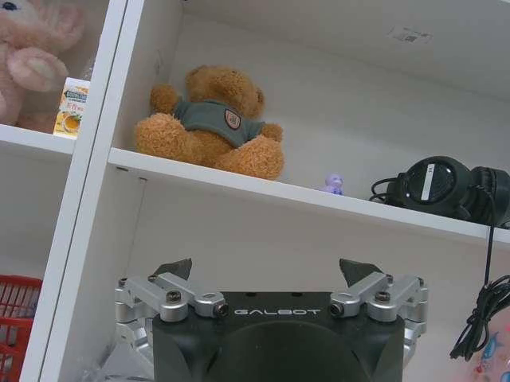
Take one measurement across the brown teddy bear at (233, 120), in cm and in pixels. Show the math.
Real size ≈ 21.6 cm
Edge pixels: (151, 103), (281, 130)
Size in the image = √((281 - 151)² + (130 - 103)²) = 133 px
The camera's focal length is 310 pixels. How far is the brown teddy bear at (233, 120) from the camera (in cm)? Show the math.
Distance = focal length · real size / size in the image = 310 · 21.6 / 133 = 50.3 cm
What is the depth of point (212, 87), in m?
0.508
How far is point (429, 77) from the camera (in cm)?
66.9
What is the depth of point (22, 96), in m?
0.490
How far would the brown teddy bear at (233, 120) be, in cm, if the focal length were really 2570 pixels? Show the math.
Distance = focal length · real size / size in the image = 2570 · 21.6 / 133 = 417.4 cm
